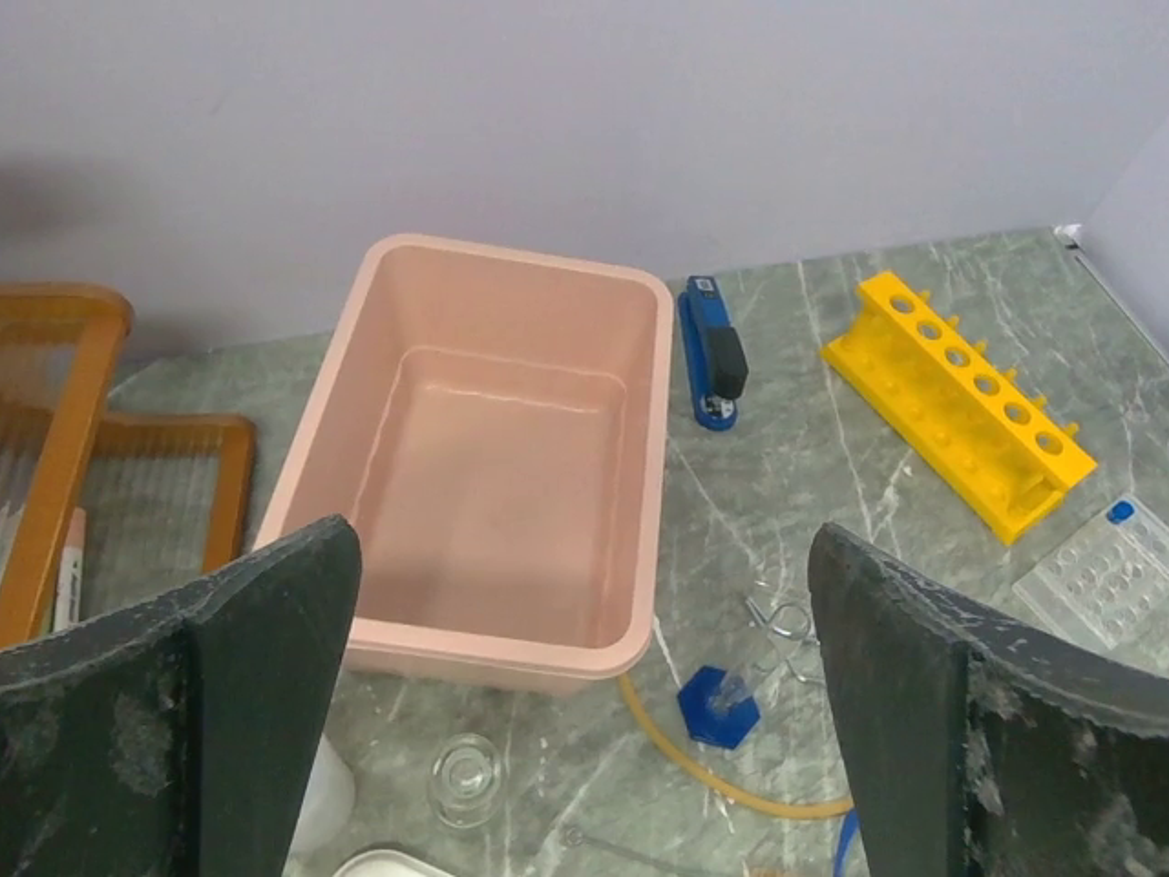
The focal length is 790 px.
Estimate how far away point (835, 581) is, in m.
0.130
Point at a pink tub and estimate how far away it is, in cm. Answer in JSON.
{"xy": [477, 443], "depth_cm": 63.2}
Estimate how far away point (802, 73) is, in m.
0.615
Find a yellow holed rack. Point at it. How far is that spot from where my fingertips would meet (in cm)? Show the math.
Where the fingertips would meet: at (581, 536), depth ≈ 14.9 cm
Yellow holed rack: at (983, 433), depth ≈ 66.4 cm
Forward = object depth − fingertip depth = 66.4 − 14.9 = 51.5 cm
Right of the fingertips ≈ 31.9 cm
Down from the fingertips ≈ -2.5 cm
Straight-line distance = √(forward² + right² + down²) = √(51.5² + 31.9² + (-2.5)²) = 60.6 cm
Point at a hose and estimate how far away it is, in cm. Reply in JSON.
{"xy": [789, 812], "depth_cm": 51.0}
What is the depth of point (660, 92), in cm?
59.0
